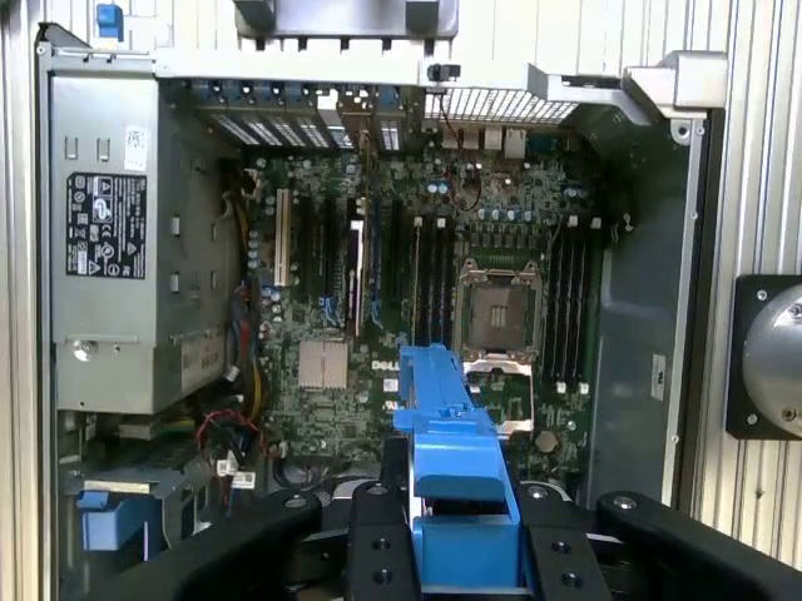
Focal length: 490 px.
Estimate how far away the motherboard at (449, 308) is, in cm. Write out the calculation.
Physical size ≈ 31.0 cm
Edges: (258, 313), (596, 305)
Size in pixels = √((596 − 258)² + (313 − 305)²) = 338 px
Depth = focal length × physical size / size in pixels = 490 × 31.0 / 338 = 44.9 cm
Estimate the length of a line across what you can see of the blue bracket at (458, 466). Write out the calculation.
Physical size ≈ 1.9 cm
Edges: (413, 474), (502, 459)
Size in pixels = √((502 − 413)² + (474 − 459)²) = 90 px
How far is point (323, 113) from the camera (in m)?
0.337
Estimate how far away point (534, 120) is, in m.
0.393
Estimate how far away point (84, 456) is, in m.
0.337
